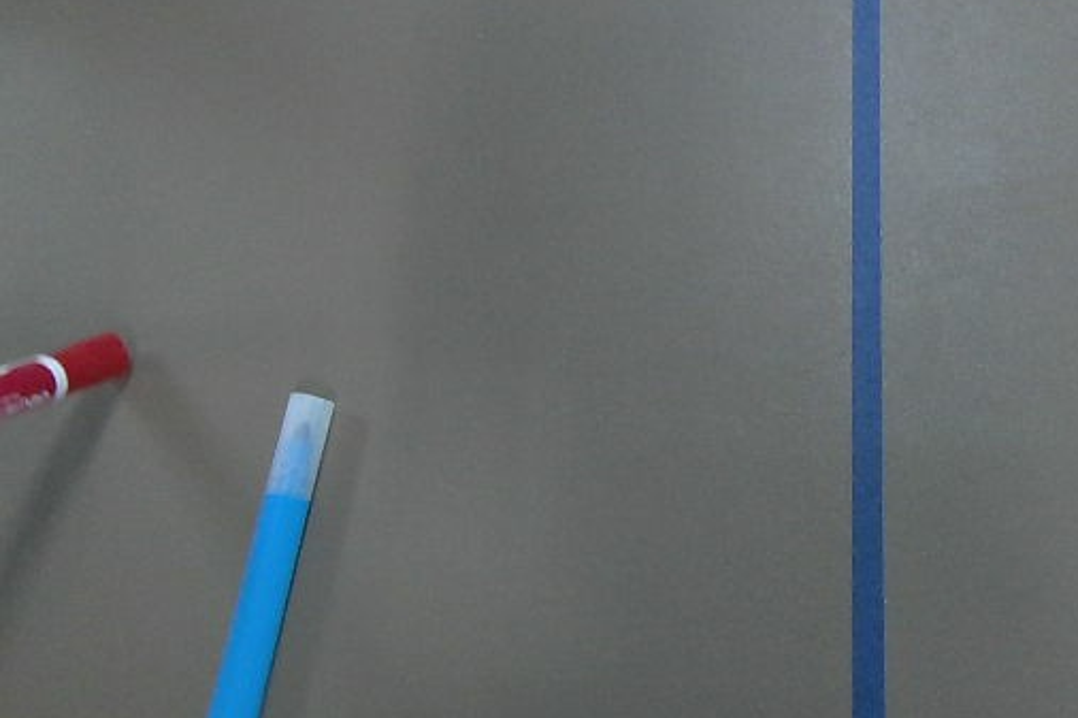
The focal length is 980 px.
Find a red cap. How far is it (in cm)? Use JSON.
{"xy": [92, 361], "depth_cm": 34.9}
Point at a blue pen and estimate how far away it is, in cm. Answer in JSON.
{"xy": [243, 678], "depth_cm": 31.7}
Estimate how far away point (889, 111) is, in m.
0.362
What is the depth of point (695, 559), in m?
0.324
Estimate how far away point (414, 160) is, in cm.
37.4
